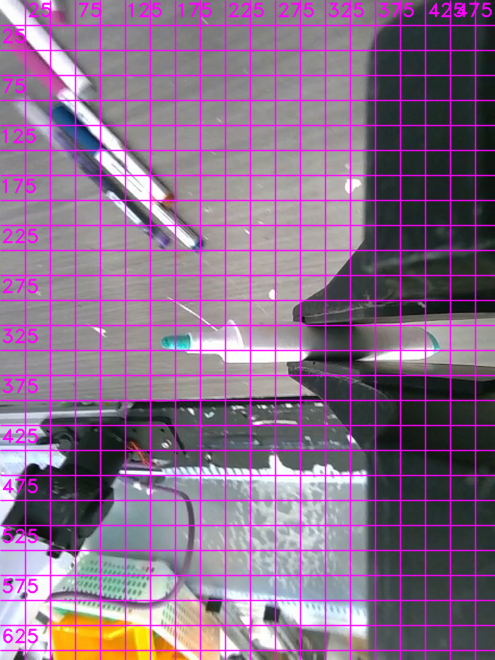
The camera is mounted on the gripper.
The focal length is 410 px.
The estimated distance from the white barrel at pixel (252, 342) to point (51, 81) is 10.5 inches.
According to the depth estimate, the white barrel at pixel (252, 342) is 4.6 inches from the camera.
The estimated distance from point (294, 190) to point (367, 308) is 8.9 inches.
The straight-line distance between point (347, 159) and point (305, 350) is 7.4 inches.
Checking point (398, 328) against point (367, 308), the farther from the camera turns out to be point (398, 328).
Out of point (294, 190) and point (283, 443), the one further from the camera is point (283, 443).
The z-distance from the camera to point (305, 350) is 4.9 inches.
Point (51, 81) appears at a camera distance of 10.7 inches.
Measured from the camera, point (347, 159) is 10.4 inches away.
